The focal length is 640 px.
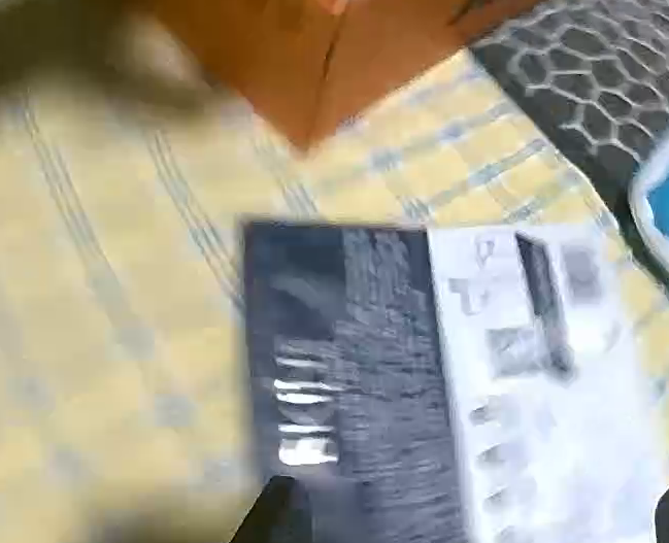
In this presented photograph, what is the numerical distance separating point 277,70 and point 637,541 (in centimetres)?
25.7

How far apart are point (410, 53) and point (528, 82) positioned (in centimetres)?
9.0

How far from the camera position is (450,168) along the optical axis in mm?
303

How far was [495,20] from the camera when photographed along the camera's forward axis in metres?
0.359

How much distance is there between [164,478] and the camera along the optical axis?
20.7cm

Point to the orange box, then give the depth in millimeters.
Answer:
(316, 18), 241 millimeters

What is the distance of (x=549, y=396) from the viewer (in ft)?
0.833

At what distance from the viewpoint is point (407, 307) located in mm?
260

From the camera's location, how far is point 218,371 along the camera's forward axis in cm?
23.1

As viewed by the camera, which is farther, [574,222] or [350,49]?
[574,222]

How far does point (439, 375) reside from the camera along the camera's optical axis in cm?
24.8

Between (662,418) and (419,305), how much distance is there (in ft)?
0.416

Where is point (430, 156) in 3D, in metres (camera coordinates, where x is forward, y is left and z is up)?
(0.304, -0.045, 0.056)

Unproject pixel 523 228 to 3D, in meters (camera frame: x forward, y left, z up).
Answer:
(0.294, -0.089, 0.021)

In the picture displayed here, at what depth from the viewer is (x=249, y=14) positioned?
268 millimetres

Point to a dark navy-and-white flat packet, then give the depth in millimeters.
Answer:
[440,399], 244 millimeters

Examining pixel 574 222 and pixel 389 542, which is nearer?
pixel 389 542

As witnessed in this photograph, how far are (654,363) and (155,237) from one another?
233 millimetres

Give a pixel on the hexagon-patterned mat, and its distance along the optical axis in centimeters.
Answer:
(605, 59), 38.7 centimeters

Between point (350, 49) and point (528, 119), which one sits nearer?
point (350, 49)
